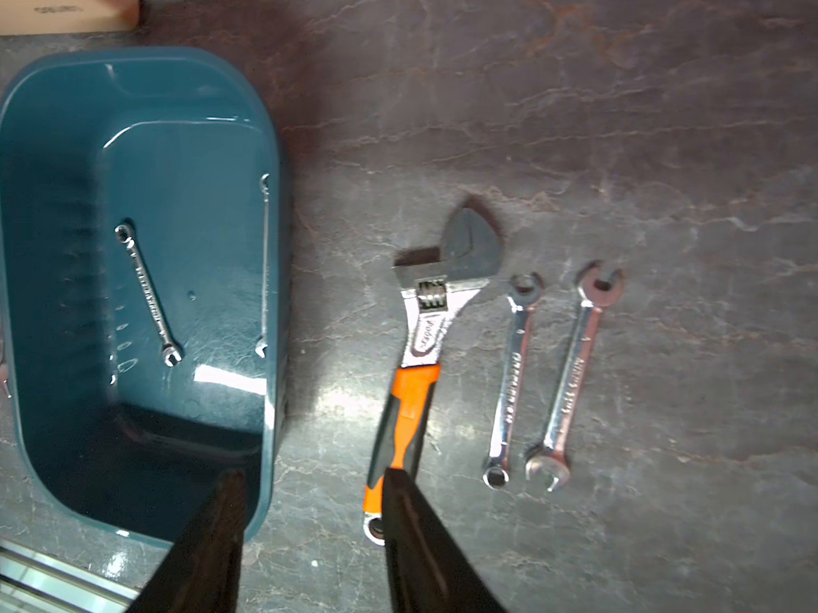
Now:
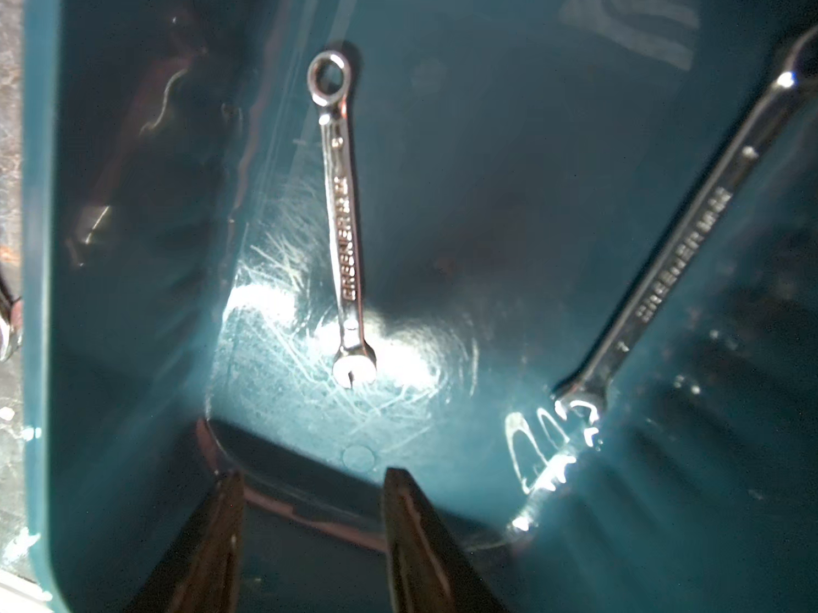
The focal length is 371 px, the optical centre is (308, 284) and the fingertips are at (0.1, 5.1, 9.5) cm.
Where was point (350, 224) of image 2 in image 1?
[148, 286]
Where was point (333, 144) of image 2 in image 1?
[131, 256]
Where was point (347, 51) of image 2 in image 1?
[128, 221]
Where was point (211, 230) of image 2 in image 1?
[95, 304]
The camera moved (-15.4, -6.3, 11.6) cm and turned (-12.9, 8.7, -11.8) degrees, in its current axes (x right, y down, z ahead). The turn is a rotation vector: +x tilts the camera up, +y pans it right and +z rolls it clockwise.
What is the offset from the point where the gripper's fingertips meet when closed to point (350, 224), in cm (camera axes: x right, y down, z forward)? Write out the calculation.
In image 1: (148, 286)
Lens distortion: small
Without the rotation = (148, 286) rotated by (12.9, -8.7, 11.8) degrees = (81, 154)
Shift in x = 81 - 350 = -269 px
Pixels from centre = 81 - 308 = -227 px
Depth = (focal length · move right - pixels from centre · move ahead) / shift = (371 · (-15.4) - (-227) · 11.6) / (-269) = (-5713.4 - (-2633.2)) / (-269) = -3080.2 / (-269) = 11.5 cm
Right of the camera = (x - centre x) · depth / focal length = (350 - 308) · 11.5 / 371 = 1.3 cm
Down from the camera = (y - centre y) · depth / focal length = (224 - 284) · 11.5 / 371 = -1.9 cm
From the fingertips = (right, down, depth) - fingertips = (1.3, -1.9, 11.5) - (0.1, 5.1, 9.5) = (1.2, -7.0, 2.0) cm
If I closed now, would that point be between the fingertips? no
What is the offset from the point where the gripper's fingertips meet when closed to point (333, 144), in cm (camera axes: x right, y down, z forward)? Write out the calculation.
In image 1: (131, 256)
Lens distortion: small
Without the rotation = (131, 256) rotated by (12.9, -8.7, 11.8) degrees = (63, 114)
Shift in x = 63 - 333 = -270 px
Pixels from centre = 63 - 308 = -245 px
Depth = (focal length · move right - pixels from centre · move ahead) / shift = (371 · (-15.4) - (-245) · 11.6) / (-270) = (-5713.4 - (-2842)) / (-270) = -2871.4 / (-270) = 10.6 cm
Right of the camera ≈ 0.7 cm
Down from the camera ≈ -3.7 cm
From the fingertips = (right, down, depth) - fingertips = (0.7, -3.7, 10.6) - (0.1, 5.1, 9.5) = (0.6, -8.8, 1.1) cm
If I closed now, would that point be between the fingertips? no
